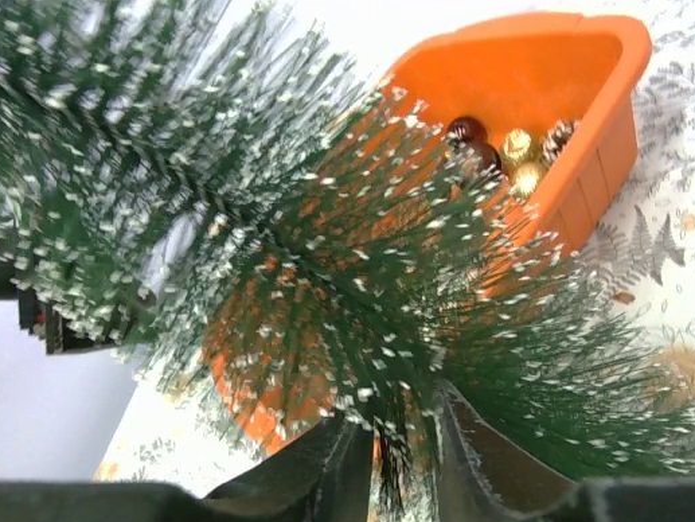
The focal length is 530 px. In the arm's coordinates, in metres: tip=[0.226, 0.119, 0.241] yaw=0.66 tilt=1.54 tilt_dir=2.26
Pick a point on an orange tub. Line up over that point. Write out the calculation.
Orange tub: at (527, 71)
Spot straight below the gripper: (399, 395)
Offset right in the image ≈ 0.030 m
Offset up in the image ≈ 0.364 m
Image right, in the arm's axes = (cos(yaw), sin(yaw)) = (cos(0.66), sin(0.66)) = (0.790, 0.613)
Image up, in the arm's axes = (-sin(yaw), cos(yaw)) = (-0.613, 0.790)
Move = offset right · image right + offset up · image up = 0.030 · (0.790, 0.613) + 0.364 · (-0.613, 0.790) = (-0.199, 0.306) m
New position = tip + move = (0.226, 0.119) + (-0.199, 0.306) = (0.027, 0.425) m
Length of the move = √((-0.199)² + 0.306²) = 0.365 m
Lined up already (within 0.02 m)? 0.365 ≥ 0.02, so no
